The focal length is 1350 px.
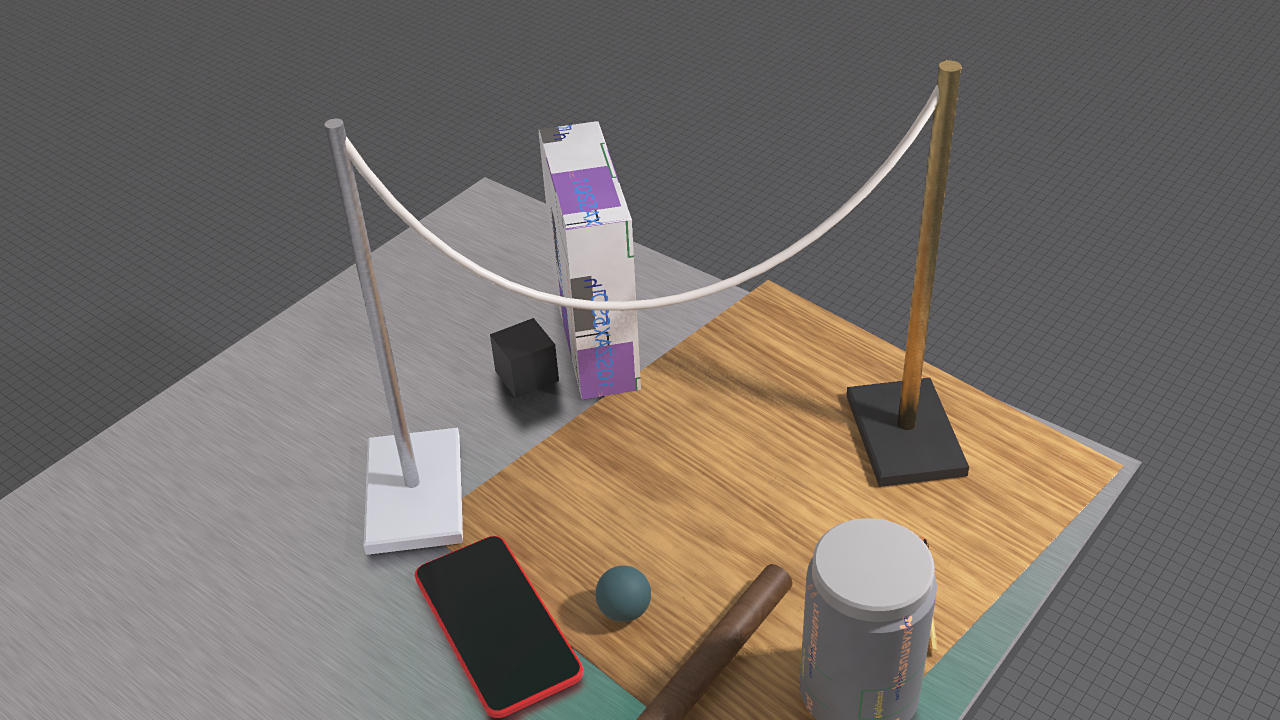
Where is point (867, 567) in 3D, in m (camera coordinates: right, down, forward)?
(0.148, 0.135, 0.879)

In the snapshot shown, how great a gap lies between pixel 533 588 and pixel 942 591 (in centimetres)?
31.8

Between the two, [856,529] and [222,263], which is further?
[222,263]

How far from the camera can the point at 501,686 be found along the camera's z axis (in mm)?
984

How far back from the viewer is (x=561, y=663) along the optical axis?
998 mm

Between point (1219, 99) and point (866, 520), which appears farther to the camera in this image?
point (1219, 99)

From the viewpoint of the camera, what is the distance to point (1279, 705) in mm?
1731

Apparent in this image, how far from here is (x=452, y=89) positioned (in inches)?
118.74

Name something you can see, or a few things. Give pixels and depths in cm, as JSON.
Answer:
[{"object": "phone", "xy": [498, 626], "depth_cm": 102.6}, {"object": "box", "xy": [591, 257], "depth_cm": 112.5}]

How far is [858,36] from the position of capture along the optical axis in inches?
123.00

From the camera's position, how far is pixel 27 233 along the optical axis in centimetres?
265.6

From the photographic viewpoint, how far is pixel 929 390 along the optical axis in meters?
1.20

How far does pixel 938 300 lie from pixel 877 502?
4.349ft

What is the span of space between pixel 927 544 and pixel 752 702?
7.93 inches

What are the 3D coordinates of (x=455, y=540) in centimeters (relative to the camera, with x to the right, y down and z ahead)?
(-15.0, 14.7, 109.6)

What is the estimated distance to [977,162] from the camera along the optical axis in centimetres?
270.7

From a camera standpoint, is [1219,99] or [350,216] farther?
[1219,99]

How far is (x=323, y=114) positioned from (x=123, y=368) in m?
0.86
